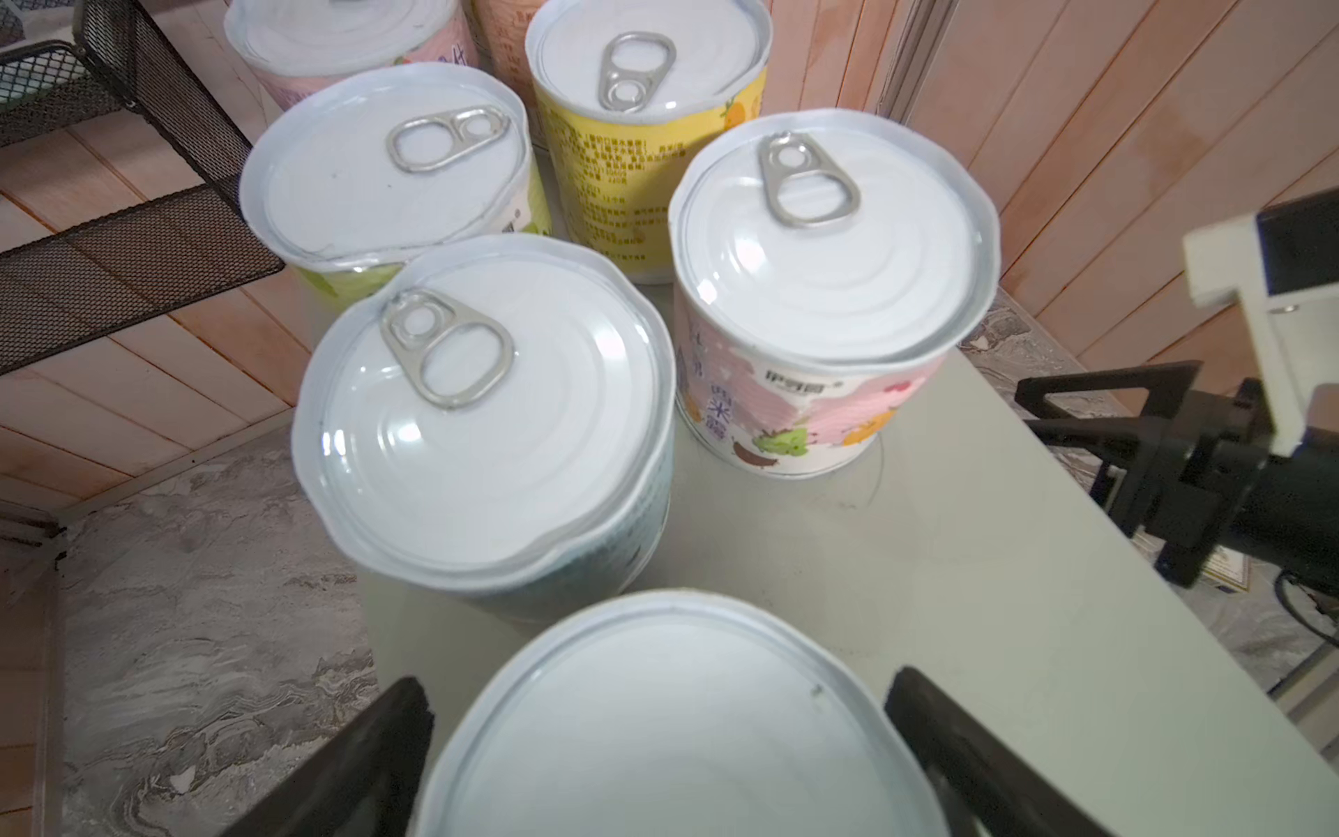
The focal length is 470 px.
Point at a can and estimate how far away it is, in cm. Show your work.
Location: (834, 228)
Edges: (676, 298), (996, 285)
Apparent span = √((996 - 676)² + (298 - 285)²) = 320 px
Actual span ≈ 7.0 cm
Depth = focal length · actual span / apparent span = 470 · 7.0 / 320 = 10.3 cm
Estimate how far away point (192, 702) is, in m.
0.447
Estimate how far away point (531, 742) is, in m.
0.069
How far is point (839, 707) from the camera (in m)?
0.071
